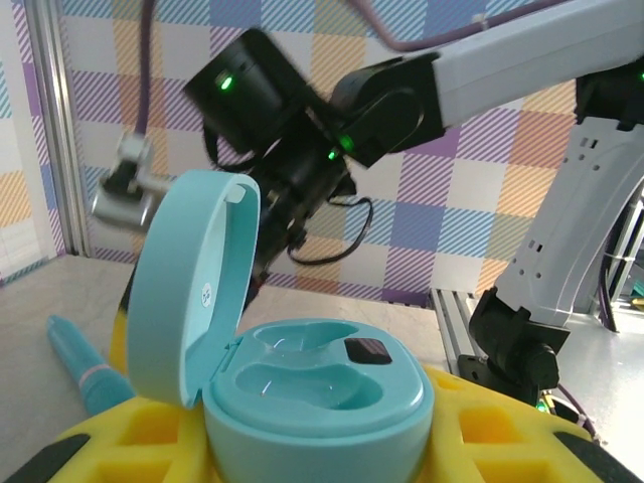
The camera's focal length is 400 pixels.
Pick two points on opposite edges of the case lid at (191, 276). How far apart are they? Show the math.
Real size ≈ 4.1 cm
Opposite edges: (165, 401), (214, 172)
Size in pixels = √((214 − 165)² + (401 − 172)²) = 234 px
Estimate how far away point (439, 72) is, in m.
0.27
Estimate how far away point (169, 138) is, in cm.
74.0
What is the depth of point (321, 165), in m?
0.28
